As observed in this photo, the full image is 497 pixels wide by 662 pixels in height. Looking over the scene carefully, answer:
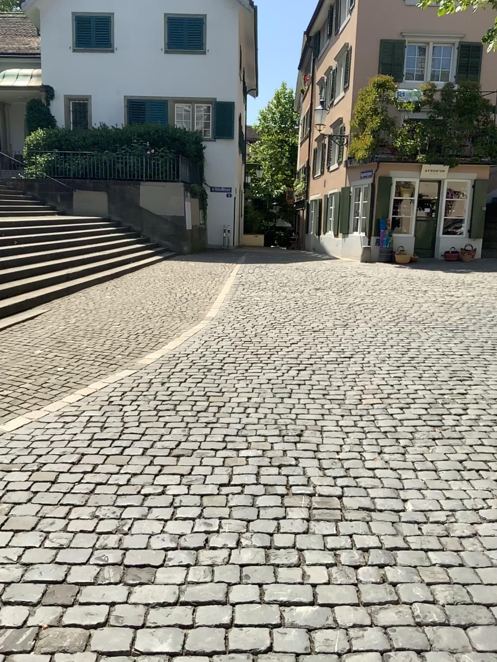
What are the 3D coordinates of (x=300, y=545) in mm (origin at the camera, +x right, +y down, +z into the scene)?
(245, 1046, 2664)

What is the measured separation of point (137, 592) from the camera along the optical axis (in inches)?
92.1

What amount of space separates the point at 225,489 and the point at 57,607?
117 centimetres

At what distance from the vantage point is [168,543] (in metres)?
2.69

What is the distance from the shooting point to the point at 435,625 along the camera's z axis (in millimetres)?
2152

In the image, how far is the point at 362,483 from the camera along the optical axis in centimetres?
326

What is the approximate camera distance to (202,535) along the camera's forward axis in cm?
276

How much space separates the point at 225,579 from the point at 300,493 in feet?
2.77

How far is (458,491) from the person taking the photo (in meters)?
3.18

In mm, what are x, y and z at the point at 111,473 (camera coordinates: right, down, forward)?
(-840, 877, 3354)

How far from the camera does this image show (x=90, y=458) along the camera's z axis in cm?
354

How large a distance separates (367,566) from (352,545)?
0.54 feet

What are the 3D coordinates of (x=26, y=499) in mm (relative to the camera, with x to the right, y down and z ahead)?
(-1256, 956, 3102)

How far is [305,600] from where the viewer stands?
229 centimetres

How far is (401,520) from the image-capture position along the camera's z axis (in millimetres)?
2895
